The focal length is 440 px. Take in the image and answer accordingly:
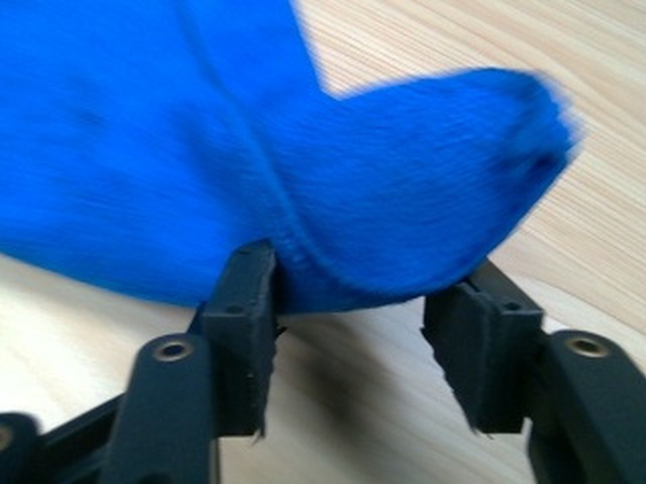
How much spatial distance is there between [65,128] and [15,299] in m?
0.055

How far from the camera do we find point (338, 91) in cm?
17.3

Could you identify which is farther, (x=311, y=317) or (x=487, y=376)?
(x=311, y=317)

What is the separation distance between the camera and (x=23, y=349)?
0.116 metres

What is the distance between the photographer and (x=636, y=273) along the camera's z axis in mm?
152

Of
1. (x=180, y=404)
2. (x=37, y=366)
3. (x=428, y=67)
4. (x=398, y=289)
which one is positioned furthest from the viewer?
(x=428, y=67)

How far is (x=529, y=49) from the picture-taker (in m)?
0.200

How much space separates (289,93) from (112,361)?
0.108 metres

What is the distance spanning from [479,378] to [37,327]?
0.115 m

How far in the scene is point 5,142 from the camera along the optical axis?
0.432 feet

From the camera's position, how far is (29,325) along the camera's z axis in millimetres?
119

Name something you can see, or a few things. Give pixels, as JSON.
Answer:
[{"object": "blue cloth", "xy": [392, 202]}]

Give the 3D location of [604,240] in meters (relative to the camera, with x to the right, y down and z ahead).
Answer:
(0.100, 0.000, 0.156)

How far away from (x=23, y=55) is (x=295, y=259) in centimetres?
14.0

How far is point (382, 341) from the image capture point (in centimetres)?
13.0

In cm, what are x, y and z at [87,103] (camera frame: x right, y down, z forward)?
(-7.9, -4.6, 14.4)

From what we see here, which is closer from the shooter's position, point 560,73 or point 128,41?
point 128,41

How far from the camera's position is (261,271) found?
8.3 cm
